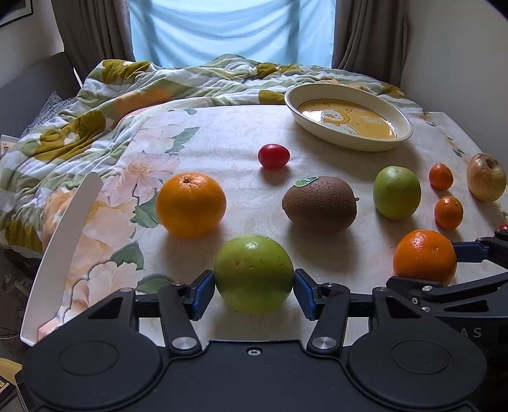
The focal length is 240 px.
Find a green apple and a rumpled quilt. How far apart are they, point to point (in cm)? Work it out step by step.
Green apple: at (253, 272), depth ≈ 12.5 cm
Rumpled quilt: at (95, 104), depth ≈ 74.6 cm
Difference across the image ≈ 85.4 cm
Depth difference = 74.6 - 12.5 = 62.1 cm
Straight-line distance = √(difference across the image² + depth difference²) = √(85.4² + 62.1²) = 105.6 cm
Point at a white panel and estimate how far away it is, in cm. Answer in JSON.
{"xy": [60, 241], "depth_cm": 16.1}
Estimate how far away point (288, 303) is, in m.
0.161
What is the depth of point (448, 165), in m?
0.268
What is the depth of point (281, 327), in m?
0.150
